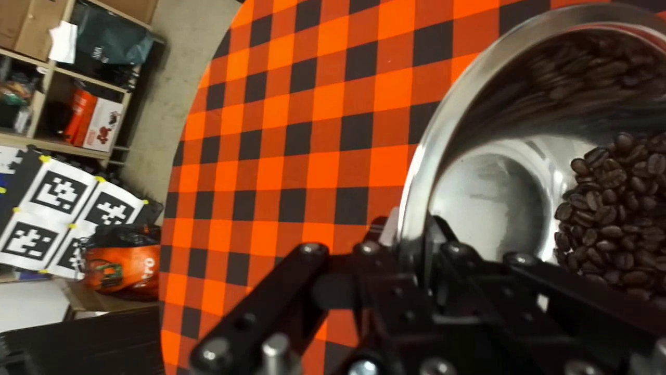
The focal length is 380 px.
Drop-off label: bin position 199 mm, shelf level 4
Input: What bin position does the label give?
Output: 199 mm
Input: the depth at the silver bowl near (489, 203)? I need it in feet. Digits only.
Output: 0.7
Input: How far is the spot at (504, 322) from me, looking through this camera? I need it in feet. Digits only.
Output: 0.3
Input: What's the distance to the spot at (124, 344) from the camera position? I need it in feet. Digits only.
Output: 4.5
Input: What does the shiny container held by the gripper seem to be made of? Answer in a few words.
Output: Shiny metal, probably steel
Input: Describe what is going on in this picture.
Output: A black gripper is at the rim of a shiny metal bowl with dark coffee beans in it, over a table with an orange and black checkered cloth. Beyond the table there is a plain floor, with shelves holding various items and some sheets of black and white square markers.
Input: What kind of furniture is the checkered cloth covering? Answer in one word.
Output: Table
